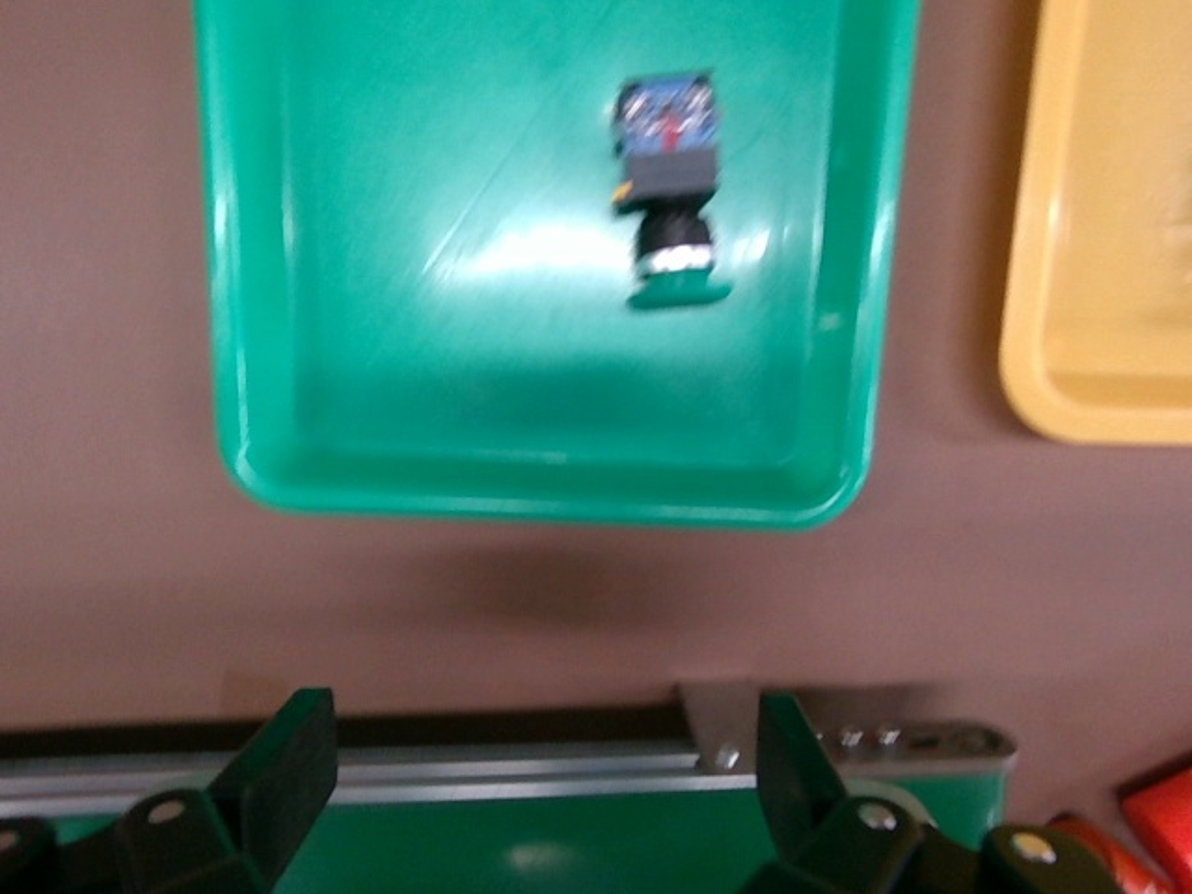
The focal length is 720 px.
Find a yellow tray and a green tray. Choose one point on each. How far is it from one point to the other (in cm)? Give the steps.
Yellow tray: at (1099, 302), depth ≈ 29.2 cm
Green tray: at (436, 349), depth ≈ 29.4 cm
Gap in the image plane ≈ 27.1 cm
Depth gap = 29.4 - 29.2 = 0.2 cm
Straight-line distance = √(gap in the image plane² + depth gap²) = √(27.1² + 0.2²) = 27.1 cm
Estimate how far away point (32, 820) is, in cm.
10.1
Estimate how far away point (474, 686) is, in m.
0.322
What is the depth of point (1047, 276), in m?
0.264
